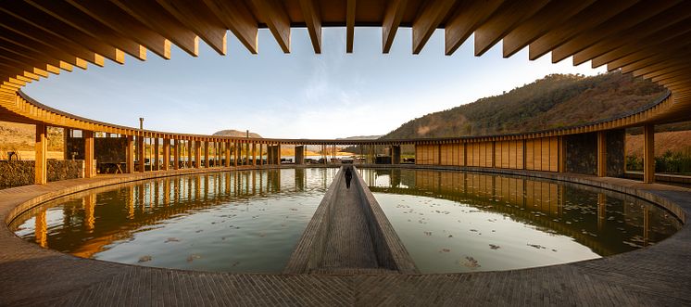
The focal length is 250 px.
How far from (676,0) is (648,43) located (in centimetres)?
138

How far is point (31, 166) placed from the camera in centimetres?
1355

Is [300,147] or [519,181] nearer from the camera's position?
[519,181]

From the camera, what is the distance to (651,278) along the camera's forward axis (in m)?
3.39

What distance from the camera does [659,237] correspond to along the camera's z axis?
19.7 ft

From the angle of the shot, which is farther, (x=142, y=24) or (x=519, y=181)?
(x=519, y=181)

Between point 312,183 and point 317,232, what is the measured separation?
1237 centimetres

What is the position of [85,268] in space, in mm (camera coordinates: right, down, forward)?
(-3704, 1637, 3621)

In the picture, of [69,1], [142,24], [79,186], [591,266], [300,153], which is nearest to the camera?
[69,1]

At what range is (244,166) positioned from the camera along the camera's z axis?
94.9ft

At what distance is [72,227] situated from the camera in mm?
6746

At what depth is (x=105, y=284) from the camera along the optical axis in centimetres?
319

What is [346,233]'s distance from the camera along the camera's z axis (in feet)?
20.1

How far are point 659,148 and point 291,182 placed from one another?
41.5 metres

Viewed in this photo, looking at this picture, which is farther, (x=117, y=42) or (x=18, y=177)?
(x=18, y=177)

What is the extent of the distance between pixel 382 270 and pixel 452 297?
4.13ft

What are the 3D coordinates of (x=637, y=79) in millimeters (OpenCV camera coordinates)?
(58563, -14850, 50906)

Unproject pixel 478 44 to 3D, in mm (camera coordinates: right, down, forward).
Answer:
(1686, -1375, 3223)

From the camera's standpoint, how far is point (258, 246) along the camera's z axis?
5.71 meters

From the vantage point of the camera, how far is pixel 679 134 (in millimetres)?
29031

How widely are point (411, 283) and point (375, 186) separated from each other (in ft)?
40.8

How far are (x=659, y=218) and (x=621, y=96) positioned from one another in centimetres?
6060

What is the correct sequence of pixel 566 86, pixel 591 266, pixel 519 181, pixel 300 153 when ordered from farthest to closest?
1. pixel 566 86
2. pixel 300 153
3. pixel 519 181
4. pixel 591 266
